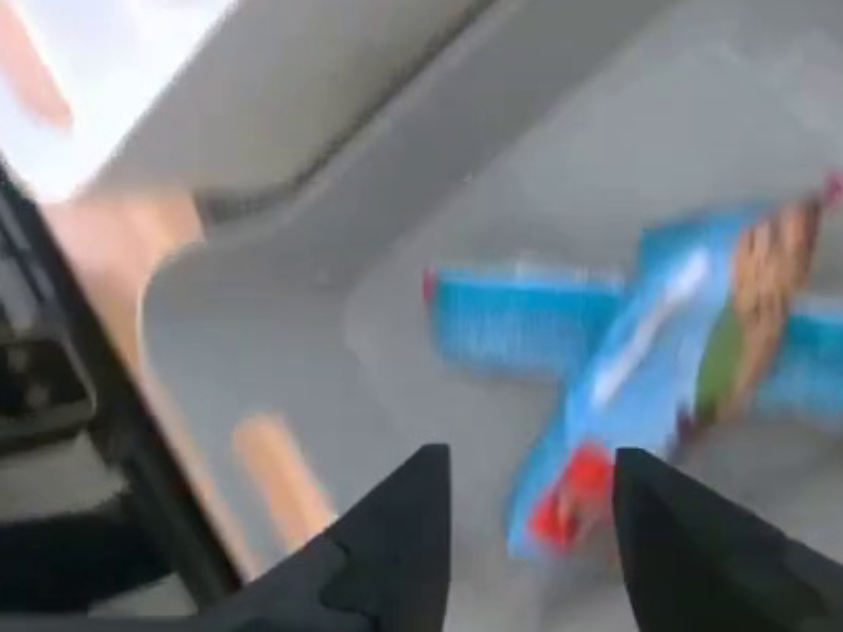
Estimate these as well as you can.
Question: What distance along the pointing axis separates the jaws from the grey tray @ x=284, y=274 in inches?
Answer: 3.9 inches

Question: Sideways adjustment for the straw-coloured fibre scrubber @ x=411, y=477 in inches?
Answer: not in frame

